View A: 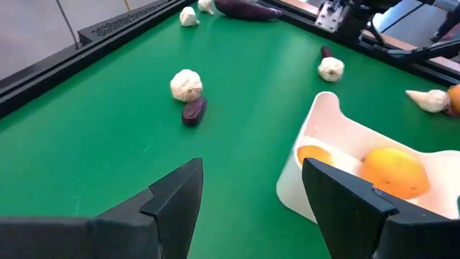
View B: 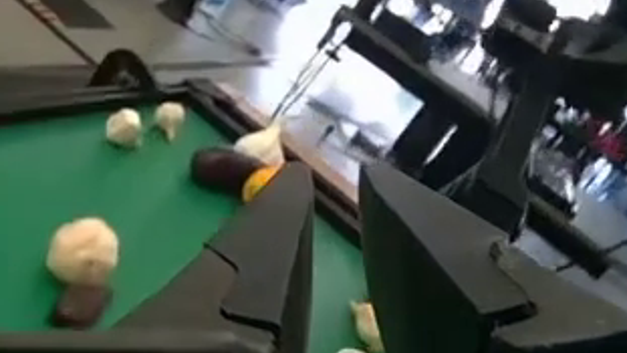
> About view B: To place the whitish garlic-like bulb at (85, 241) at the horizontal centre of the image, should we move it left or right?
right
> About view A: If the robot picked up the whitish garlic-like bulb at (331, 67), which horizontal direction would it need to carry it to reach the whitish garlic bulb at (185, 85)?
left
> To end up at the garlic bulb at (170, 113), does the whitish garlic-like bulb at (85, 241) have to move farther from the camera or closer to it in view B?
farther
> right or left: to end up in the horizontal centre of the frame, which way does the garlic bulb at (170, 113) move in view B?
right
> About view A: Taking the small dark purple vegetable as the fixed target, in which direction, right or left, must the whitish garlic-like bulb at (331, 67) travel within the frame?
left
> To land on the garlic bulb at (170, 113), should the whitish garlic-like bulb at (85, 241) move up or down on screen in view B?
up
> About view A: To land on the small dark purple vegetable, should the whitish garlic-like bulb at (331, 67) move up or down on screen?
down
